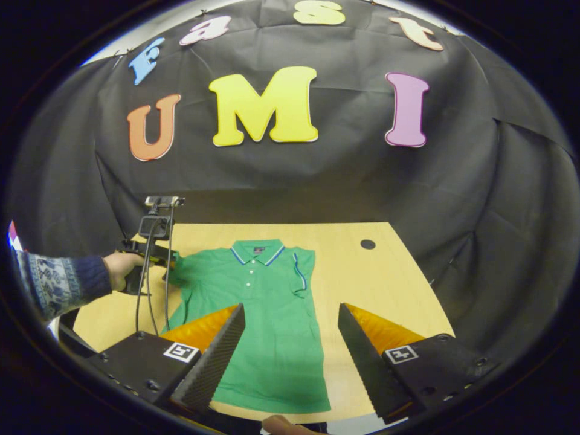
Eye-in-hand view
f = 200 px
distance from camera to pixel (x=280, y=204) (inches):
28
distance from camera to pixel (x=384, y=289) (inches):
17
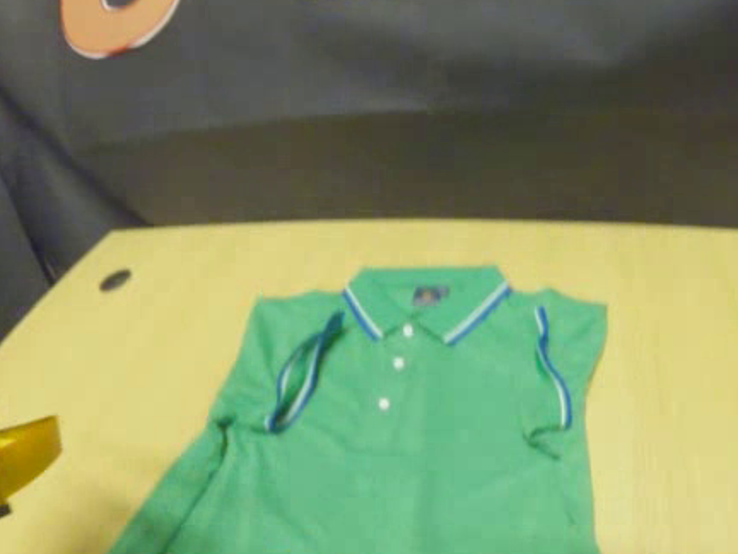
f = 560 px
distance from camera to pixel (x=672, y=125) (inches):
20
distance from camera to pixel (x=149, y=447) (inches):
18
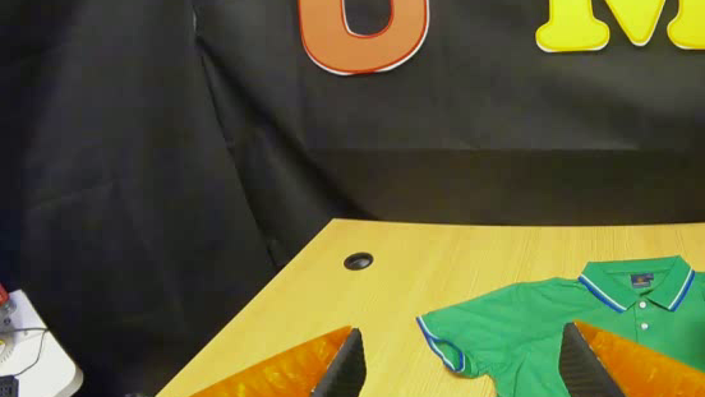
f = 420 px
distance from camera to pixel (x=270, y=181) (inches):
35
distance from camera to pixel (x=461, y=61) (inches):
23
